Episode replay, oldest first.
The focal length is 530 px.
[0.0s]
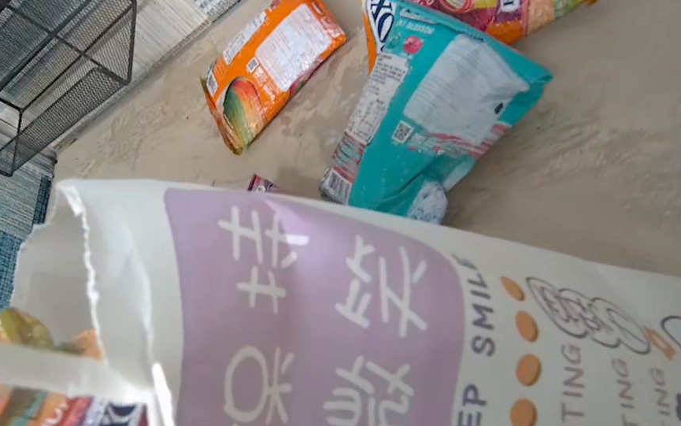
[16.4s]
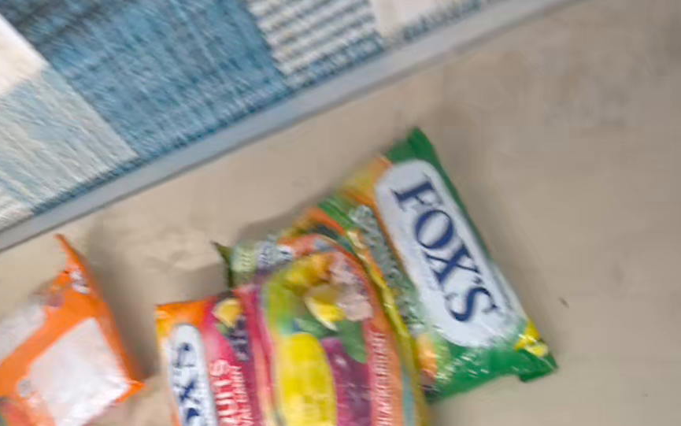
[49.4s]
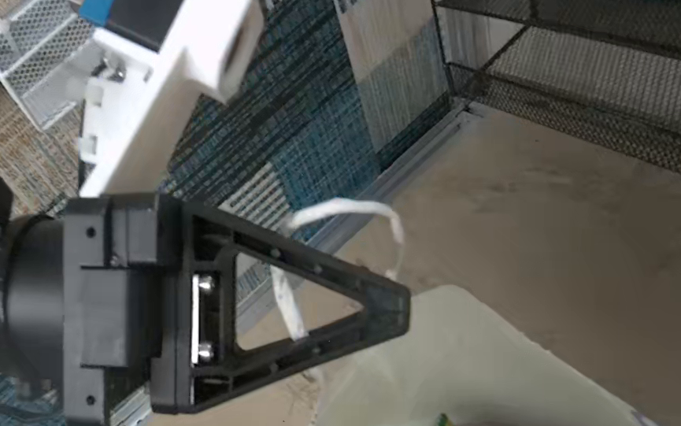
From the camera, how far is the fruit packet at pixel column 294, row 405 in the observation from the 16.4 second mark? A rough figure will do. 26 cm.
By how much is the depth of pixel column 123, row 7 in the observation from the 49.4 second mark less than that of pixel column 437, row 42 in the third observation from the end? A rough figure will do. 23 cm.
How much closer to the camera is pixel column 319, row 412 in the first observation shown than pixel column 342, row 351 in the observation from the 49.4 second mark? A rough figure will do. 7 cm.
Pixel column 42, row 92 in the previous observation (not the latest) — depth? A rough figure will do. 37 cm.
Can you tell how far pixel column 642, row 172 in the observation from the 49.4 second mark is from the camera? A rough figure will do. 64 cm.
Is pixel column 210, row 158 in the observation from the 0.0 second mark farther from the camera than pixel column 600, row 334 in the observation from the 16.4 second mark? Yes.
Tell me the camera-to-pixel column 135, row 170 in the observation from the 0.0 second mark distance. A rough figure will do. 69 cm.
